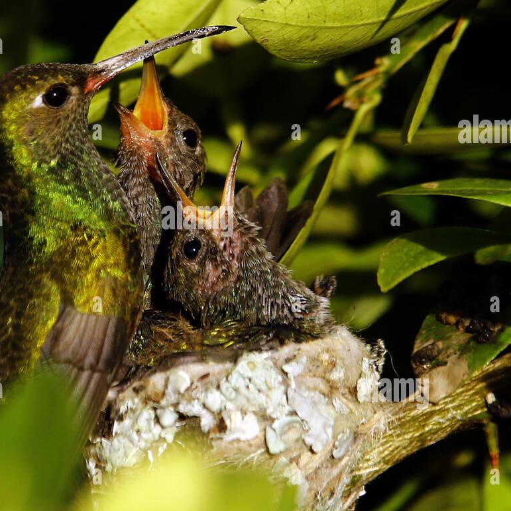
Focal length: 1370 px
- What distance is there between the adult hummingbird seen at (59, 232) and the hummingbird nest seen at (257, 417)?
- Somewhere around 0.041 m.
